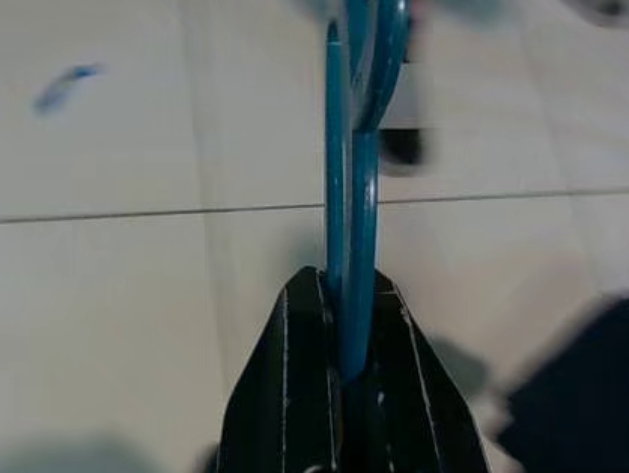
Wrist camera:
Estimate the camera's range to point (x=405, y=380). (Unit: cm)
7.6
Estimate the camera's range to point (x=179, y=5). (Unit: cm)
82.6
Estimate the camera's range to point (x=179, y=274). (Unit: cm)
73.7
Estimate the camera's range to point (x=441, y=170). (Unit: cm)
87.8
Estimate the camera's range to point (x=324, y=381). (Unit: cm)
7.4
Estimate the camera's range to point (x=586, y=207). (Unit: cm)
95.0
